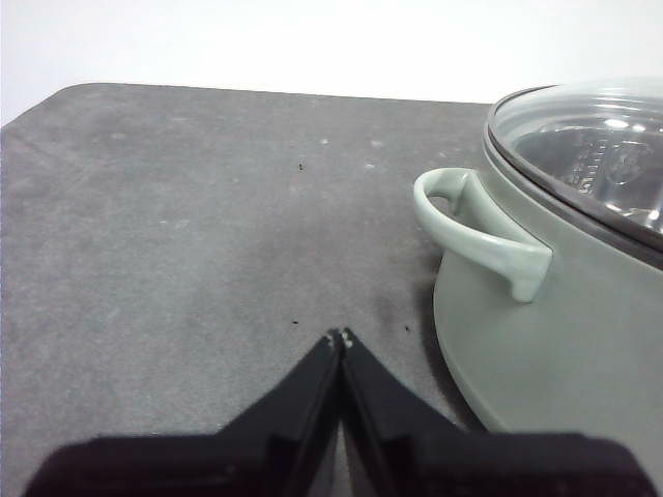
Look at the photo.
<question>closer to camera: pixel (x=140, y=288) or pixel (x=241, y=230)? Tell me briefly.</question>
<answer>Pixel (x=140, y=288), by the look of it.</answer>
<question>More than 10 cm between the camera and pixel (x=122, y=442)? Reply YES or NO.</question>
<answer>NO</answer>
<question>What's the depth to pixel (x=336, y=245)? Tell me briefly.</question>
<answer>Maybe 38.2 cm.</answer>
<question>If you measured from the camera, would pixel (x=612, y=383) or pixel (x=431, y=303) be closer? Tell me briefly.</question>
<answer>Going with pixel (x=612, y=383).</answer>
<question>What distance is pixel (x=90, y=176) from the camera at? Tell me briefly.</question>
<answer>That's 45.6 cm.</answer>
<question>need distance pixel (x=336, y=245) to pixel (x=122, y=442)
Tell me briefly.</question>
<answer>That's roughly 32.7 cm.</answer>
